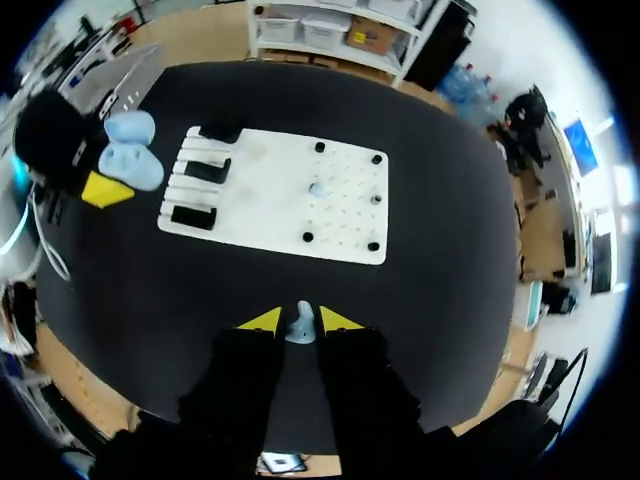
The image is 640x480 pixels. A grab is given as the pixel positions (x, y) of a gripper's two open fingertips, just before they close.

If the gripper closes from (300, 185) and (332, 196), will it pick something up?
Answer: No

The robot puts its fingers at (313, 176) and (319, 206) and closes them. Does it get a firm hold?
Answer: Yes

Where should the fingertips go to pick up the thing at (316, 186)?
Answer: [[314, 178], [319, 203]]

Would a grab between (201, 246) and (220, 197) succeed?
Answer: Yes

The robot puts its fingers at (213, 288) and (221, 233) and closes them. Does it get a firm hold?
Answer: No

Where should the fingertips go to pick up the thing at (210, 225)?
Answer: [[196, 237], [203, 203]]

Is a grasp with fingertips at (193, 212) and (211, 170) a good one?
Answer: No

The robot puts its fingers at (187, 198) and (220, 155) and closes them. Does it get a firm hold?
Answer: Yes

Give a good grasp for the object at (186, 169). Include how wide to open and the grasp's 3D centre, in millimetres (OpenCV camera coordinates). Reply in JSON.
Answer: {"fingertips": [[206, 191], [215, 161]], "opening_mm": 42, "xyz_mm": [-121, -72, 238]}

